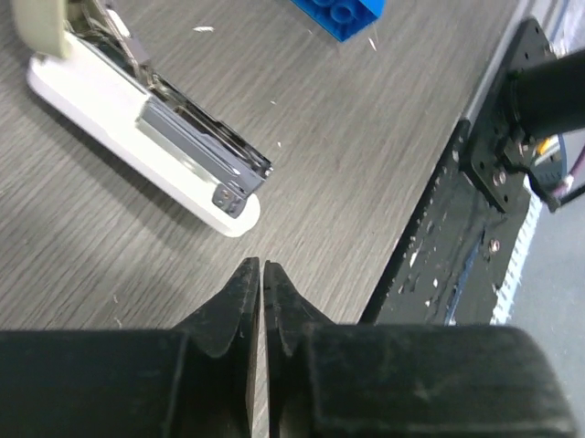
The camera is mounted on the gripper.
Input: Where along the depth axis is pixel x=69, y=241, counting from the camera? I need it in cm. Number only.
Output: 15.5
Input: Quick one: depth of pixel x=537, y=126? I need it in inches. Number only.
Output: 13.4
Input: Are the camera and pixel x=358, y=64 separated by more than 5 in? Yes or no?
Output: yes
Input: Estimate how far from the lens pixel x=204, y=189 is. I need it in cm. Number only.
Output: 15.0
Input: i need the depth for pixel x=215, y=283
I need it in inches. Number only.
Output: 7.5
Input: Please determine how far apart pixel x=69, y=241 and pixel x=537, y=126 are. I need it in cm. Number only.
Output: 35.9
